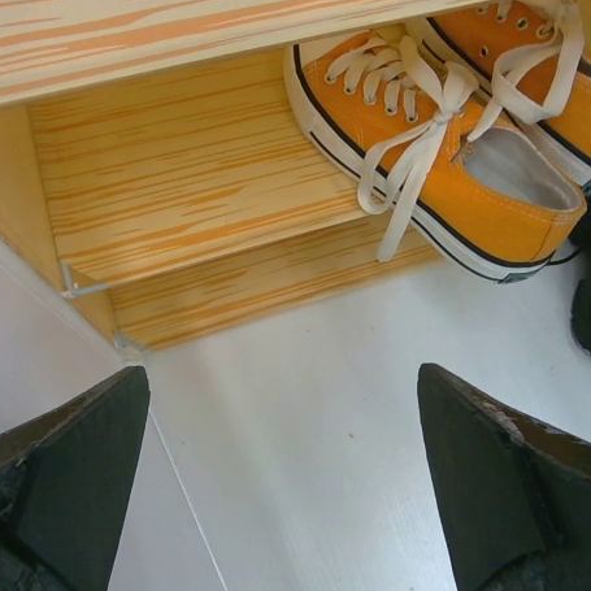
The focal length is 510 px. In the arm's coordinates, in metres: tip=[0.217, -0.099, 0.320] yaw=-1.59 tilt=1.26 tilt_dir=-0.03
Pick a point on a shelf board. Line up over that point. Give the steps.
Shelf board: at (166, 309)
Spot straight below the gripper: (271, 464)
Gap right in the picture ≈ -0.097 m
Gap up in the picture ≈ 0.135 m
Picture right, in the arm's axes = (cos(yaw), sin(yaw)) = (cos(-1.59), sin(-1.59)) = (-0.019, -1.000)
Picture up, in the arm's axes = (-sin(yaw), cos(yaw)) = (1.000, -0.019)
Move = gap right × picture right + gap up × picture up = -0.097 × (-0.019, -1.000) + 0.135 × (1.000, -0.019) = (0.137, 0.094) m
New position = tip + move = (0.217, -0.099) + (0.137, 0.094) = (0.354, -0.005) m
Length of the move = √(0.137² + 0.094²) = 0.166 m
Lined up before moving (within 0.02 m)? 0.166 ≥ 0.02, so no
